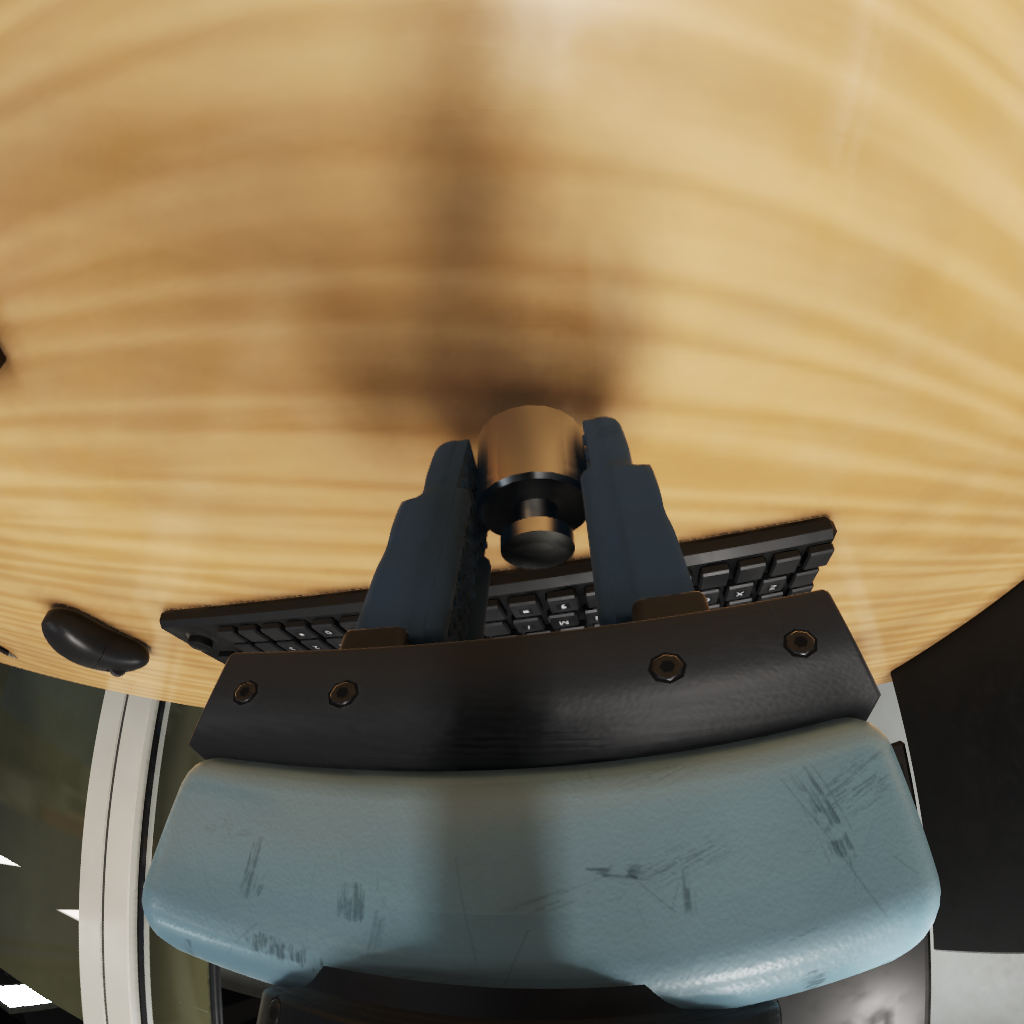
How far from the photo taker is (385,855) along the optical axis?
44mm

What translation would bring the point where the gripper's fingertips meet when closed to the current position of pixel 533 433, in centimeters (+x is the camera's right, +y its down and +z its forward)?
(-0.1, -0.8, -1.7)

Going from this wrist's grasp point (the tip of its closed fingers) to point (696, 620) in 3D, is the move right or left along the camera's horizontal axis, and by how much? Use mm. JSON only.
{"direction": "right", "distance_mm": 18}

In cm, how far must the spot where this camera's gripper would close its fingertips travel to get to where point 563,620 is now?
14.3

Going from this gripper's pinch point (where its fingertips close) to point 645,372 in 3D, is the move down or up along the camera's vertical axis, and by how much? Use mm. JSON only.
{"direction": "up", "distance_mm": 34}

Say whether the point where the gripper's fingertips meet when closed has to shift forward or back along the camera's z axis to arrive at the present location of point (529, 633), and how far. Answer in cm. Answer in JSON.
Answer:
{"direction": "forward", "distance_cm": 14.0}

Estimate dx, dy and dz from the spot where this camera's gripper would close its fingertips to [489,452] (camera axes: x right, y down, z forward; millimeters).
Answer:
(-13, -4, -13)

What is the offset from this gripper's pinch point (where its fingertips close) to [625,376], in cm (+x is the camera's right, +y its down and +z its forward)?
(3.1, -3.2, 1.1)

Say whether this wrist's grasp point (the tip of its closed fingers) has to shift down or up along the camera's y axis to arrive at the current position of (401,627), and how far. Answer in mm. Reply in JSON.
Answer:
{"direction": "down", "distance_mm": 33}

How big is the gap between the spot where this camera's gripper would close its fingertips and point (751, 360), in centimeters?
8.5

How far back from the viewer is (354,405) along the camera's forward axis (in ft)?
0.557

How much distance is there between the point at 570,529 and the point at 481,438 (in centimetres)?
3.9

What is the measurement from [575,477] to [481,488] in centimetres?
2.5

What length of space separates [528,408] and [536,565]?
4.4cm

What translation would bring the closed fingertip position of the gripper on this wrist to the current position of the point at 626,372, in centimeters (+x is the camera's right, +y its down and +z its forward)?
(3.1, -3.3, 0.9)

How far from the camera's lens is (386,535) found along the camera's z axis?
0.237 m

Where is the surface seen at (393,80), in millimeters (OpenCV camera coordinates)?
(-27, -98, 85)

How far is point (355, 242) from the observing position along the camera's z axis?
0.395 feet

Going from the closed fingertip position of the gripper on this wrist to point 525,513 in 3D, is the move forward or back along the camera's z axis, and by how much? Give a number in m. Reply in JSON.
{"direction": "back", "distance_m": 0.018}

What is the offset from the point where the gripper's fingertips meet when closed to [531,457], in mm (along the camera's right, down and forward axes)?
(-1, -1, -22)
